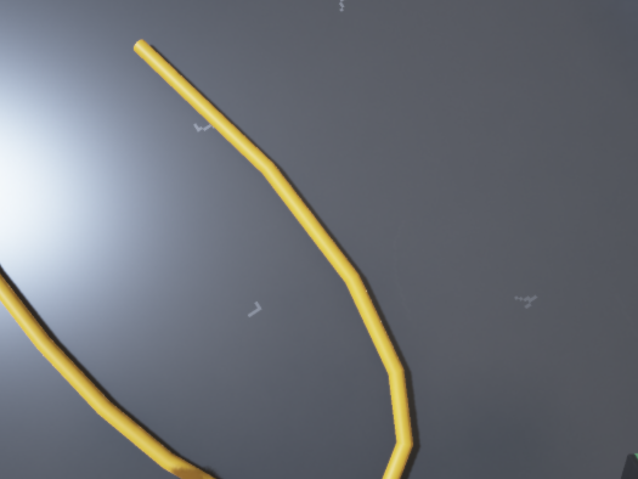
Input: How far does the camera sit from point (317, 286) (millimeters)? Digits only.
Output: 127
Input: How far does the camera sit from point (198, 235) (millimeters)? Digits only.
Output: 130
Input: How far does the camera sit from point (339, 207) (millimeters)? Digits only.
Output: 129
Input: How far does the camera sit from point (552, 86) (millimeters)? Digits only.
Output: 131
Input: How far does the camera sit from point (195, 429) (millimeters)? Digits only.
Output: 124
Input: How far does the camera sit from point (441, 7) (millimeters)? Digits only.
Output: 135
